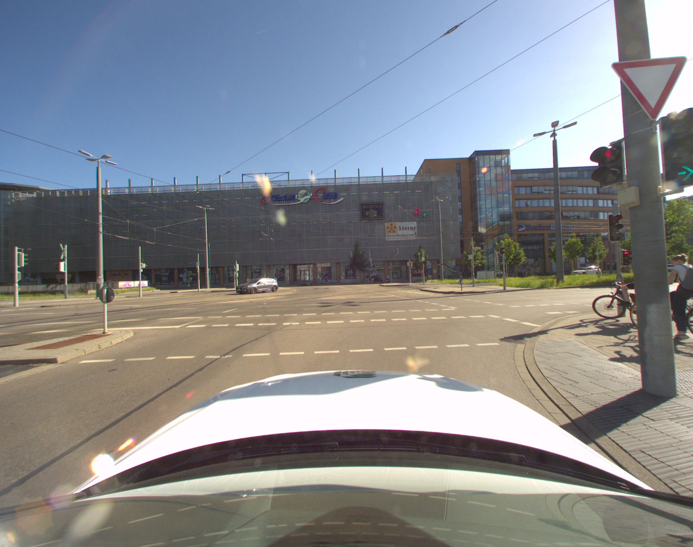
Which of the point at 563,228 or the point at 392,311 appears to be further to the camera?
the point at 563,228

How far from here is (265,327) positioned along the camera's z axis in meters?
7.54

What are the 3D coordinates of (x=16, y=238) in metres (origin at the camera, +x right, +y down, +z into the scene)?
(-77.62, -7.75, 60.04)

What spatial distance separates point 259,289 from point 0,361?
66.2 ft

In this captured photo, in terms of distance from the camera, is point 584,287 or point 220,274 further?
point 220,274

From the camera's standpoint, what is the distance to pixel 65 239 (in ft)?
195

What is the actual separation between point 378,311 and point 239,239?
55753 mm

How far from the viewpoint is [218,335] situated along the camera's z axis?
656cm

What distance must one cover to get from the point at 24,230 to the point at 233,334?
3677 inches

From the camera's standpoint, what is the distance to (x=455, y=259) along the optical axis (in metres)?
60.5

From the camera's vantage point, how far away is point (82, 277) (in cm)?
6297

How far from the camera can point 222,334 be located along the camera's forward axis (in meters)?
6.66

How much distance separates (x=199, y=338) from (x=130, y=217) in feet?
269

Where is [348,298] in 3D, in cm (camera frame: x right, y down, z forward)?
(-19, 159, 1570)

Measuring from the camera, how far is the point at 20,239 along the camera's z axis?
59.9 m

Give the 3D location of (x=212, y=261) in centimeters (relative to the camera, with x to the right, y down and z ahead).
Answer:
(-3162, -236, 5906)

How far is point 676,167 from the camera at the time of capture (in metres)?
2.86

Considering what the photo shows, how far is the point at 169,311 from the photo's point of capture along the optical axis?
11.8 meters

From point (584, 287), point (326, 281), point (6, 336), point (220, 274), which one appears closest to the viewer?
point (6, 336)

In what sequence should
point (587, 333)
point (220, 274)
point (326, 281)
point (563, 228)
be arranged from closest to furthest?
point (587, 333) < point (326, 281) < point (220, 274) < point (563, 228)

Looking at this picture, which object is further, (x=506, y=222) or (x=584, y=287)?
(x=506, y=222)

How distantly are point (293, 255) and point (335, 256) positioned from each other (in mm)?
9339

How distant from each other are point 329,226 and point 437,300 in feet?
154
